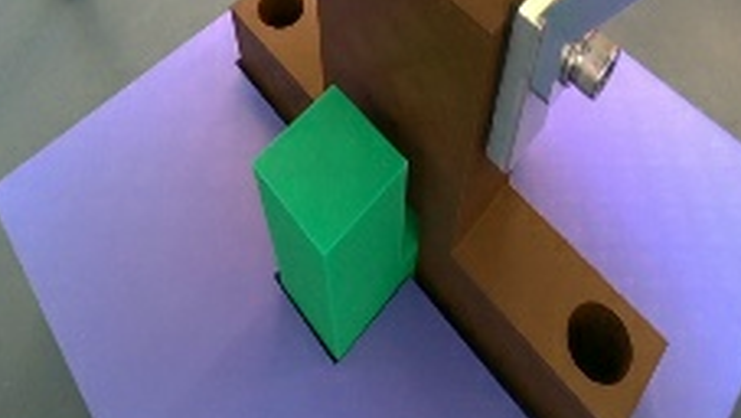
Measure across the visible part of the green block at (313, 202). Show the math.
Real span ≈ 6.0 cm
Endpoints: (262, 151), (396, 285)
Span in the image = √((396 − 262)² + (285 − 151)²) = 190 px
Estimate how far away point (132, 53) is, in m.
0.303
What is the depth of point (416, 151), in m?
0.155
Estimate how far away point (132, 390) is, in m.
0.162
